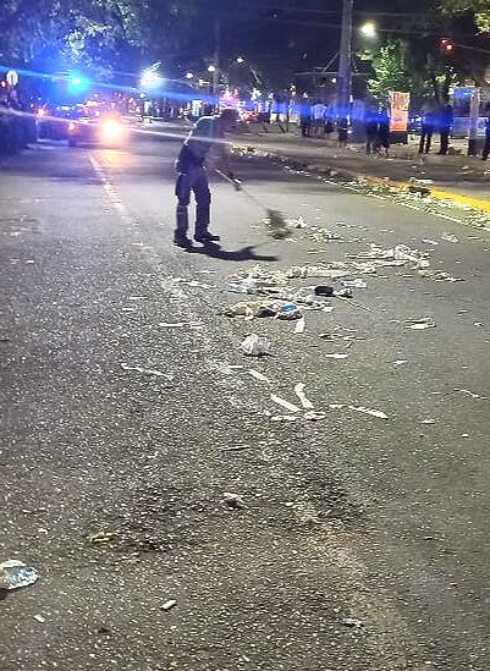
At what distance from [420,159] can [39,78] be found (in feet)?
55.1

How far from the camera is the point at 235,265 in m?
10.7

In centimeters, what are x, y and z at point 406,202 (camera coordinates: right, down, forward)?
(330, -272, 1984)

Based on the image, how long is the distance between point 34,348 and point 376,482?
324 centimetres

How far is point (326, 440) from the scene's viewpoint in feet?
16.7

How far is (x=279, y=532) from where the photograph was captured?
403 cm

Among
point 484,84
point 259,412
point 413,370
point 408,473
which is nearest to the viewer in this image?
point 408,473

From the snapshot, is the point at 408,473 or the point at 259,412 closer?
the point at 408,473

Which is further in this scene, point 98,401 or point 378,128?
point 378,128

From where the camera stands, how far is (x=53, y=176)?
23.2 metres

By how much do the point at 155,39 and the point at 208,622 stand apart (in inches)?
1258

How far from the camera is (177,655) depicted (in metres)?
3.11

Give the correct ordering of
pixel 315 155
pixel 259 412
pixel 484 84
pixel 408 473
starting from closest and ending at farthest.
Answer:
pixel 408 473 < pixel 259 412 < pixel 315 155 < pixel 484 84

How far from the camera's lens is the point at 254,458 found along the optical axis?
4.83 m

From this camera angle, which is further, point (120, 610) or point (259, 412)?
point (259, 412)

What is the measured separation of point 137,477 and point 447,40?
140ft

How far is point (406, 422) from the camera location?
5454mm

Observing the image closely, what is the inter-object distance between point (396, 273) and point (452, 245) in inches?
112

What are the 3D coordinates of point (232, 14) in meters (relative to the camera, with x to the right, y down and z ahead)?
(-0.90, -23.76, 71.96)

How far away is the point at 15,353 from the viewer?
268 inches

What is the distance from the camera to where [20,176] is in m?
22.8

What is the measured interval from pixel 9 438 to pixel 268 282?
16.2 ft

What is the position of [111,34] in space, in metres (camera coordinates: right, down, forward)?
(-4.30, -9.71, 31.49)
